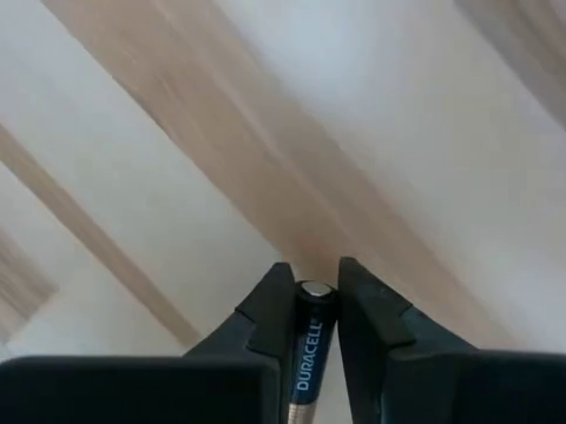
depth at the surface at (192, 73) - 117 millimeters
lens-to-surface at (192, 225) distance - 122 millimeters
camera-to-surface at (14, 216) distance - 120 millimeters
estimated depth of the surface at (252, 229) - 122 millimeters
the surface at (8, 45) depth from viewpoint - 115 millimeters
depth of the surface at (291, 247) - 123 millimeters
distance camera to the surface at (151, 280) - 123 millimeters
